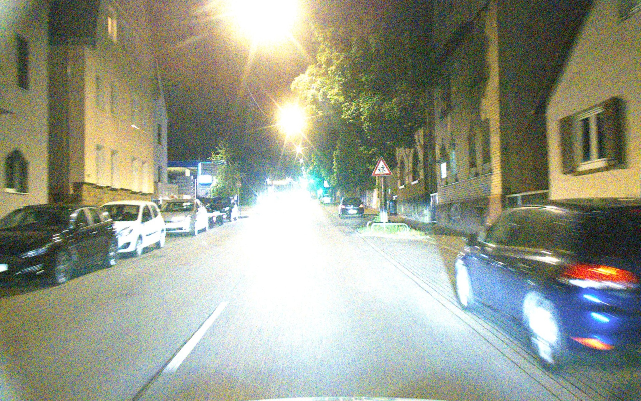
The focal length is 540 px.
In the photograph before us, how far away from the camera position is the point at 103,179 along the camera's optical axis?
2294 cm

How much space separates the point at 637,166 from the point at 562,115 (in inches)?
127

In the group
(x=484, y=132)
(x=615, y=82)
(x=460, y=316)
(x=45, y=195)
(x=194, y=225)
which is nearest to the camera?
(x=460, y=316)

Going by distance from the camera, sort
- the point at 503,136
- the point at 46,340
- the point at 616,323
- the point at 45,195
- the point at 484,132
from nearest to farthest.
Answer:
the point at 616,323 < the point at 46,340 < the point at 503,136 < the point at 484,132 < the point at 45,195

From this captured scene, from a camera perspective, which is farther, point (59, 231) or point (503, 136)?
point (503, 136)

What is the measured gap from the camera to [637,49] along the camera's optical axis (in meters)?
10.1

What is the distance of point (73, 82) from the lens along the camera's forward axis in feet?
68.8

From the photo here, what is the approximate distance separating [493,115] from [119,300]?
1334 cm

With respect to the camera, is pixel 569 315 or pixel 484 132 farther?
pixel 484 132

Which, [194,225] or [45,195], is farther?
[194,225]

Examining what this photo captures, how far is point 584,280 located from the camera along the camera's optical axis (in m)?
4.47

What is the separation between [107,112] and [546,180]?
1769 cm

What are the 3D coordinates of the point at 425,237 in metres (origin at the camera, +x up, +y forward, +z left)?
(-1.35, 19.15, -3.53)

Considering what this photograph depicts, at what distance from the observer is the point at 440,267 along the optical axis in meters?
11.8

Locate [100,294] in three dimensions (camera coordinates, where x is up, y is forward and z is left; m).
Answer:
(-1.58, 9.22, 3.85)

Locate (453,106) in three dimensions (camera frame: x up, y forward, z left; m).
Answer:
(3.65, 22.72, -5.39)

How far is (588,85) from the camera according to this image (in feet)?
38.9

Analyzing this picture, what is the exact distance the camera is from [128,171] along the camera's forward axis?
25649mm

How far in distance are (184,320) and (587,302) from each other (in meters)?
4.82

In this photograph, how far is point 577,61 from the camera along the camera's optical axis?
40.5ft

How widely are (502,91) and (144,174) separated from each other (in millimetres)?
19505

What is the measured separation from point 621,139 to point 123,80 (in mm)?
21612

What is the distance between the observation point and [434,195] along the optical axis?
27063mm
